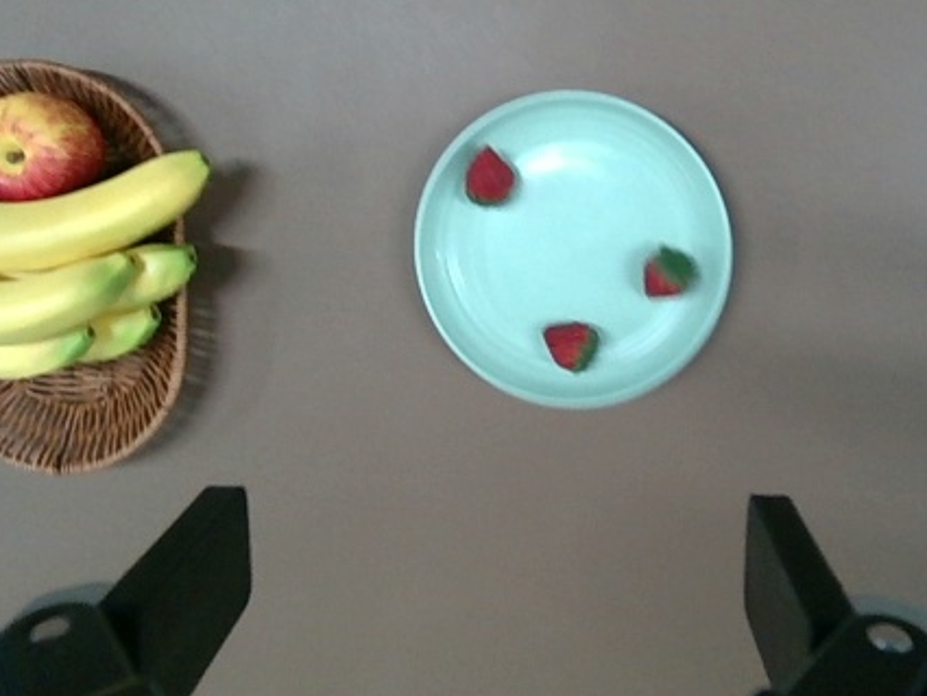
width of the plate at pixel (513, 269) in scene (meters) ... 0.20
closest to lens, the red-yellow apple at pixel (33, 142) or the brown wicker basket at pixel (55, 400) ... red-yellow apple
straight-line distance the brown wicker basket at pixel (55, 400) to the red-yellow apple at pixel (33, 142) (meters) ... 0.20
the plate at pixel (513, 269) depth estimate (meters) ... 0.55
